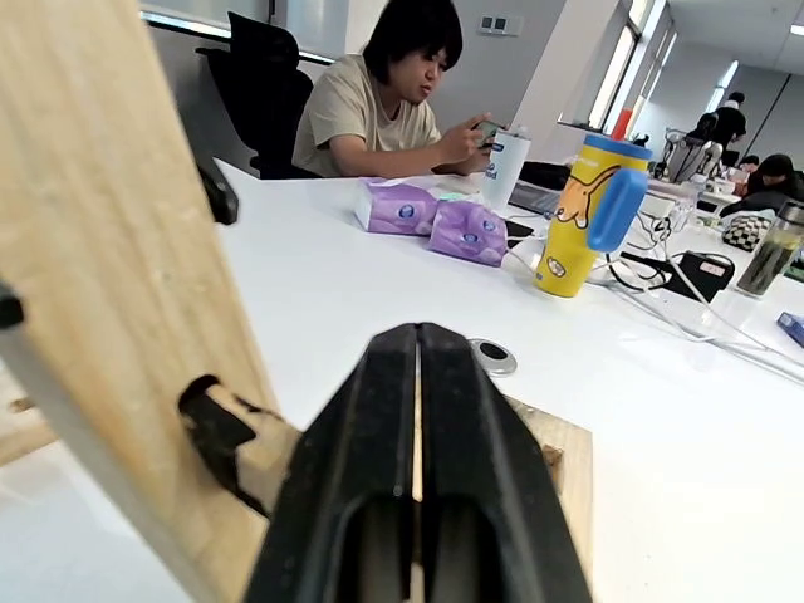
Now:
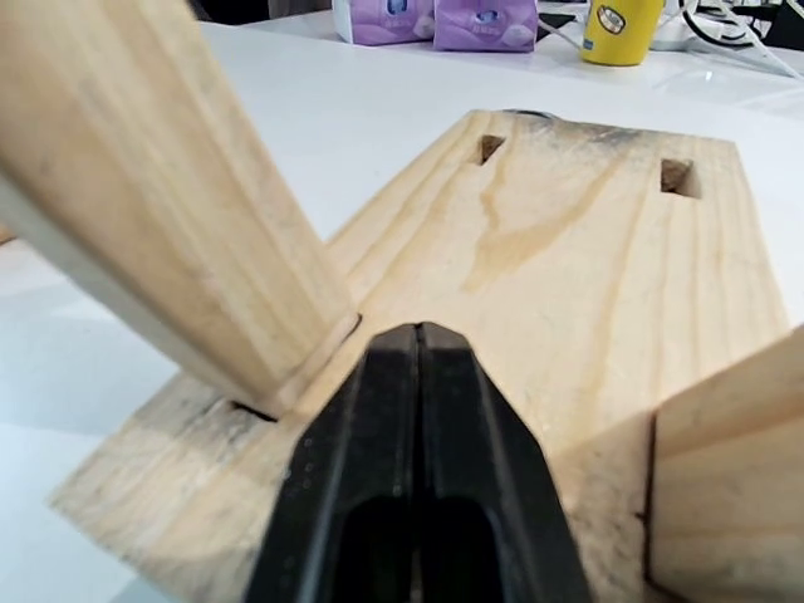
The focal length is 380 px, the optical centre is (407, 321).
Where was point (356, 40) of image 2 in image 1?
[369, 229]
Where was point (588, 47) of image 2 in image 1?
[539, 277]
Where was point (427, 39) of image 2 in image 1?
[424, 235]
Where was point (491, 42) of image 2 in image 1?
[471, 255]
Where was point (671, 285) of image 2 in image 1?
hidden
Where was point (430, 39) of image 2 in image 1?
[426, 236]
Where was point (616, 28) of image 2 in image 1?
[559, 273]
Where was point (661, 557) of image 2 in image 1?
out of view
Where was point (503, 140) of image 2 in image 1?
hidden
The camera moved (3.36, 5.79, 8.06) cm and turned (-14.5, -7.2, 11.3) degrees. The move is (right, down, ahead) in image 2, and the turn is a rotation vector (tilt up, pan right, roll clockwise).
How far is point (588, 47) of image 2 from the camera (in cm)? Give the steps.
Same point in image 1: (539, 277)
Lens distortion: small
With the camera's turn undone = (539, 277) rotated by (14.5, 7.2, -11.3) degrees = (585, 135)
Parallax in y = 135 - 47 = 88 px
Pixels from centre = 135 - 321 = -186 px
Depth = (focal length · move down - pixels from centre · move ahead) / parallax = (380 · 5.79 - (-186) · 8.06) / 88 = (2200.2 - (-1499.16)) / 88 = 3699.36 / 88 = 42.0 cm
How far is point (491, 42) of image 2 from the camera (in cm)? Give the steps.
Same point in image 1: (471, 255)
Lens distortion: small
With the camera's turn undone = (471, 255) rotated by (14.5, 7.2, -11.3) degrees = (503, 128)
Parallax in y = 128 - 42 = 86 px
Pixels from centre = 128 - 321 = -193 px
Depth = (focal length · move down - pixels from centre · move ahead) / parallax = (380 · 5.79 - (-193) · 8.06) / 86 = (2200.2 - (-1555.58)) / 86 = 3755.78 / 86 = 43.7 cm
